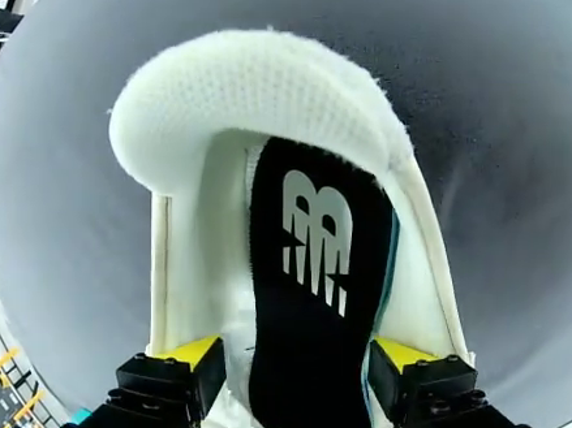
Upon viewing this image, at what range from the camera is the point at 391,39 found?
0.389 feet

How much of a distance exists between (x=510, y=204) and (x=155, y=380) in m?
0.190

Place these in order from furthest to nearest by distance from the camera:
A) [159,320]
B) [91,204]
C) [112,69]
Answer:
[91,204] → [112,69] → [159,320]

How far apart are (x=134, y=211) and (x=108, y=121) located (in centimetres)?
7.2

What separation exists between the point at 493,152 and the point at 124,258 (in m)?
0.260

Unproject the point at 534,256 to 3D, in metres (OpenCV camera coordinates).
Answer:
(0.161, 0.024, 0.122)

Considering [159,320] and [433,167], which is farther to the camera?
[433,167]

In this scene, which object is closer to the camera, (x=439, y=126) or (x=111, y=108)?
(x=439, y=126)

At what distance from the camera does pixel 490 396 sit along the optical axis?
148mm

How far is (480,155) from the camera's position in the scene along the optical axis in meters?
0.121

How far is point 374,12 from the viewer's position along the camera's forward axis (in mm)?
116

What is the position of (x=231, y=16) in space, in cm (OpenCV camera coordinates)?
(-3.4, -12.0, 13.3)

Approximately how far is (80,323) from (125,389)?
25.9cm

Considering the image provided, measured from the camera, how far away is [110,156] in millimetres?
170

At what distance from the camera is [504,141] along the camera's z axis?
115mm

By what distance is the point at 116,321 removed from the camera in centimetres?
21.0

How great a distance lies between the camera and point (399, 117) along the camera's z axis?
128mm
